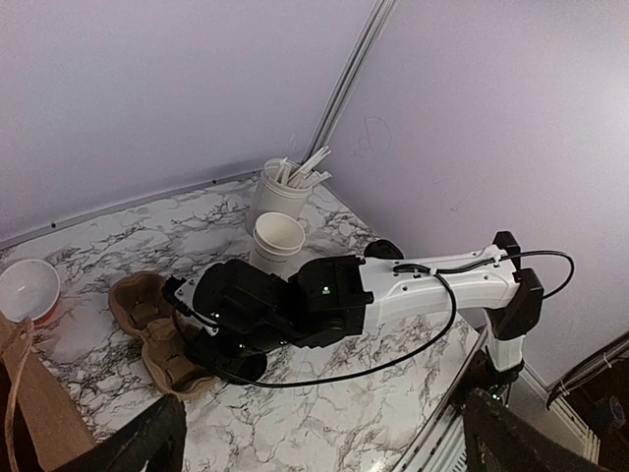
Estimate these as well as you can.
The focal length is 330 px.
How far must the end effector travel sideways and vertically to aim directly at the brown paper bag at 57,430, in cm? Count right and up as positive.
(-25.1, -16.3)
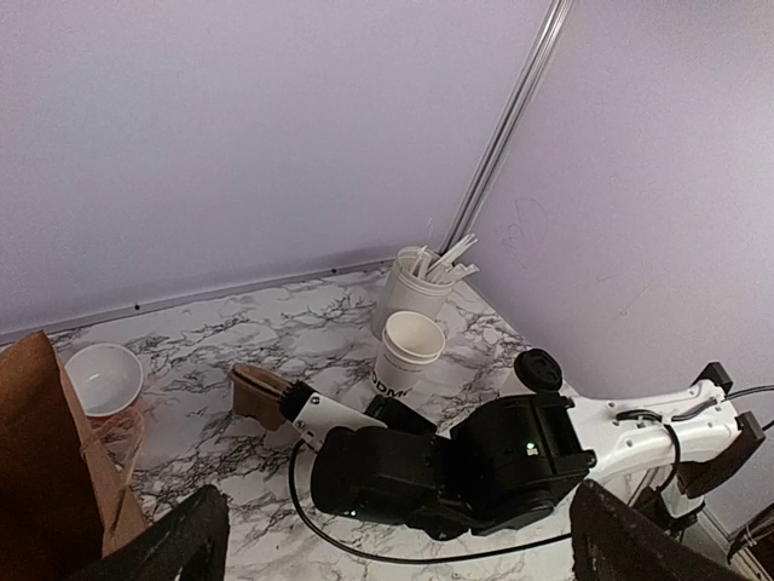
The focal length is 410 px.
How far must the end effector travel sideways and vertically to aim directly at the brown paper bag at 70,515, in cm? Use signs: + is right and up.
(-32.8, -22.9)
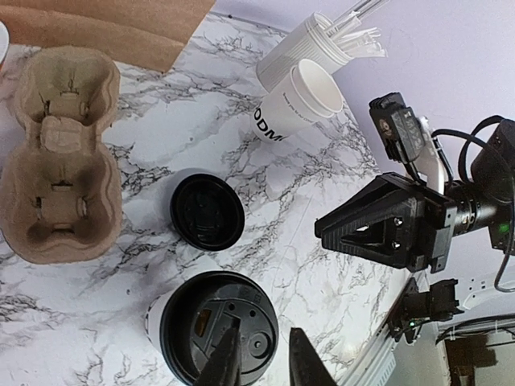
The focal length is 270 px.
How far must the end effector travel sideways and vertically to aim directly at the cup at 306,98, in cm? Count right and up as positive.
(5.4, 6.6)
